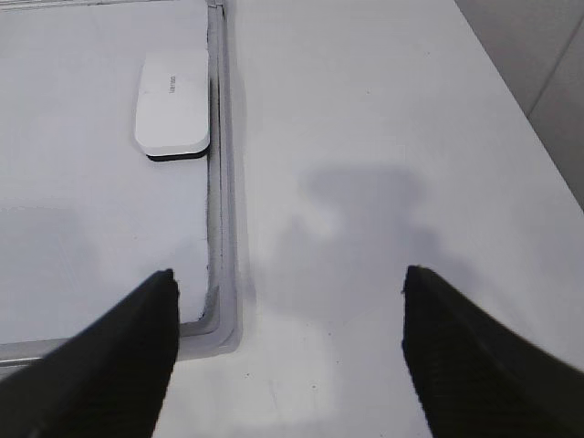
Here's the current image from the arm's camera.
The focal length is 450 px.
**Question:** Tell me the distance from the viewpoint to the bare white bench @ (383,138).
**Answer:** 42.3 cm

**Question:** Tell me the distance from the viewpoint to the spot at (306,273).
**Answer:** 33.9 cm

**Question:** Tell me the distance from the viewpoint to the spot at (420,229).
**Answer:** 36.2 cm

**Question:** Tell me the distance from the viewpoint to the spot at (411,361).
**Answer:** 11.4 cm

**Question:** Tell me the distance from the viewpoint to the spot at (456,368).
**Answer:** 8.8 cm

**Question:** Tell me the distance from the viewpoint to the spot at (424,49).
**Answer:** 50.4 cm

